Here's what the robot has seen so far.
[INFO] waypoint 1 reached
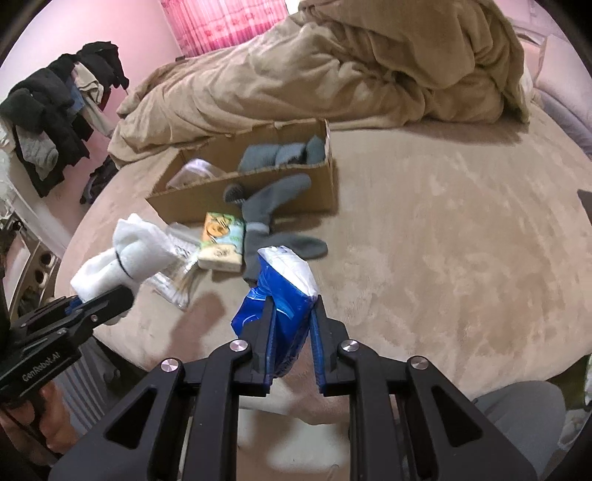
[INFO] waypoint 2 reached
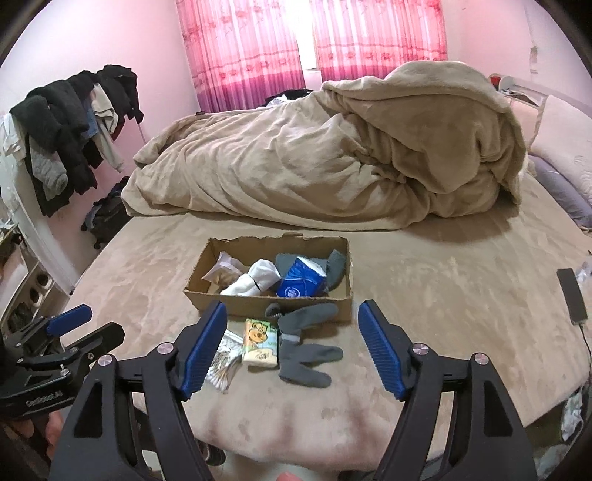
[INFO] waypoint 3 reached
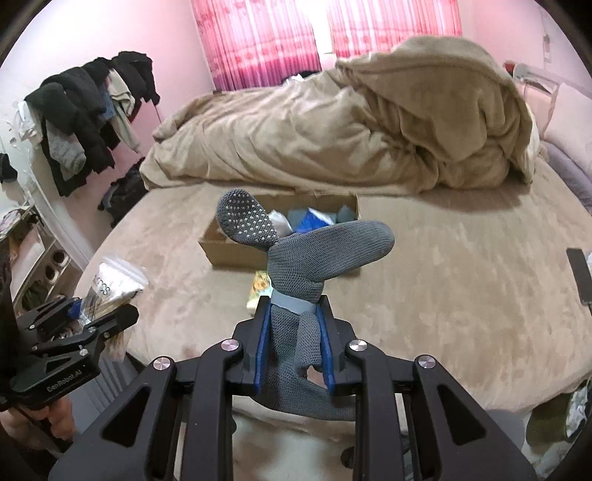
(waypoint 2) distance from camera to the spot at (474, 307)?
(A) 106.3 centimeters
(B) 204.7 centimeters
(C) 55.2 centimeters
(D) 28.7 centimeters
D
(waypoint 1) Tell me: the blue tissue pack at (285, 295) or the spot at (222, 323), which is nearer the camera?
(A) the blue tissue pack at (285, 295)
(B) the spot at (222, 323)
A
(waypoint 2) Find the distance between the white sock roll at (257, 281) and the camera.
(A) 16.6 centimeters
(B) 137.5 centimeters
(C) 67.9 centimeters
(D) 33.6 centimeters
D
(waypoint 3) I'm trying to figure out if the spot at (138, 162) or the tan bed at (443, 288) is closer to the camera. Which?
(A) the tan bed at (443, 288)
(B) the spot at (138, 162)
A
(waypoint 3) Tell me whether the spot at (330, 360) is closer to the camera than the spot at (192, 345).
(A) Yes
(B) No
A
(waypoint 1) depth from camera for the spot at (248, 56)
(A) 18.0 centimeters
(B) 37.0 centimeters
B
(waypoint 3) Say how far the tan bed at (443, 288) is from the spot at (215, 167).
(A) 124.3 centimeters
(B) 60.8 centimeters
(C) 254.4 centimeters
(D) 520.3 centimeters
B
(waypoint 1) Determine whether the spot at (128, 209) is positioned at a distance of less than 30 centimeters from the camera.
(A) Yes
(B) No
B
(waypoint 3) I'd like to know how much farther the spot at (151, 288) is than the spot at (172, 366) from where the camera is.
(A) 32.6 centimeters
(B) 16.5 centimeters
A
